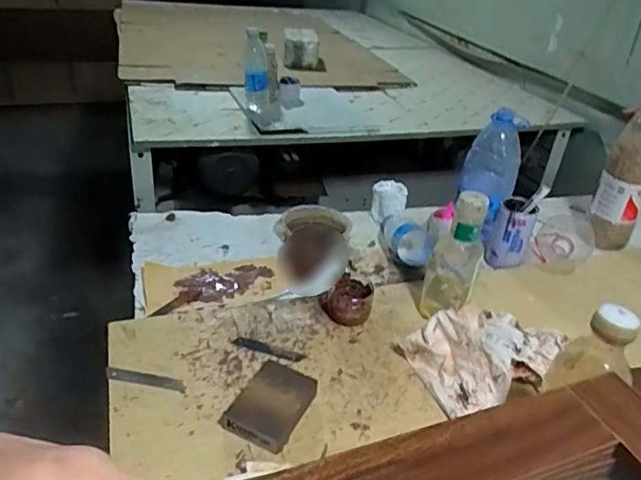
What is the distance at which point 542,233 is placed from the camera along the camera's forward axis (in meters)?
1.02

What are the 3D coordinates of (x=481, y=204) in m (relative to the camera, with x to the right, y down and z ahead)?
(0.209, -0.046, 0.697)

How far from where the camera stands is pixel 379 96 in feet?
5.74

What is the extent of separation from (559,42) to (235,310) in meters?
1.59

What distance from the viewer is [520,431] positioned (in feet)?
1.02

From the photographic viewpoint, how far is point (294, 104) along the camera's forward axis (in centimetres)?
151.6

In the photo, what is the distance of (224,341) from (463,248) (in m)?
0.35

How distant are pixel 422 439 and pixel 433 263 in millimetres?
485

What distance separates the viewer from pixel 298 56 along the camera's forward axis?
179.6cm

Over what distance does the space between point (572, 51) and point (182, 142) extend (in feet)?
4.38

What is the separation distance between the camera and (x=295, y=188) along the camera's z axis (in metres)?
1.71

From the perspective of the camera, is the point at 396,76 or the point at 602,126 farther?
the point at 396,76

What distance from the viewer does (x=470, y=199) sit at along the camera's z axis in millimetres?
695

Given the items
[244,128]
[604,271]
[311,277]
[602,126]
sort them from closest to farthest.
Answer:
[311,277] < [604,271] < [244,128] < [602,126]

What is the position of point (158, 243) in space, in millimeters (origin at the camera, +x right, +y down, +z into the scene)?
(-280, 7, 925)

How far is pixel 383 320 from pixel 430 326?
0.09m

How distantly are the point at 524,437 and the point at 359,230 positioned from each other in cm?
72.6

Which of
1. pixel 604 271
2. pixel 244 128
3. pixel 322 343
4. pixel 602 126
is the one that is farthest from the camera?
pixel 602 126

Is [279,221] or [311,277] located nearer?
[311,277]

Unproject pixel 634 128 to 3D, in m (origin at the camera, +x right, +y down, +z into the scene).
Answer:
(0.559, -0.198, 0.955)

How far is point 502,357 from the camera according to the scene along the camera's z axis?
0.67 meters

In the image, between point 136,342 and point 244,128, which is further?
point 244,128

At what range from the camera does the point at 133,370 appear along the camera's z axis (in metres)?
0.65
